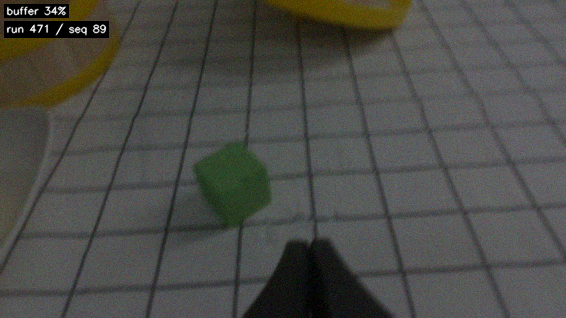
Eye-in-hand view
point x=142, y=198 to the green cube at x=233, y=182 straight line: 83 millimetres.
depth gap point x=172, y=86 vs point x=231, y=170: 131 millimetres.
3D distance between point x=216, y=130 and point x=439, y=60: 220 millimetres.
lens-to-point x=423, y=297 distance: 222 millimetres.
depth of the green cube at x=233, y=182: 240 millimetres.
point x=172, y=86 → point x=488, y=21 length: 332 millimetres.
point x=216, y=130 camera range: 330 millimetres.
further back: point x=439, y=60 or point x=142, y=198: Point x=439, y=60.
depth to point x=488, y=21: 426 millimetres.
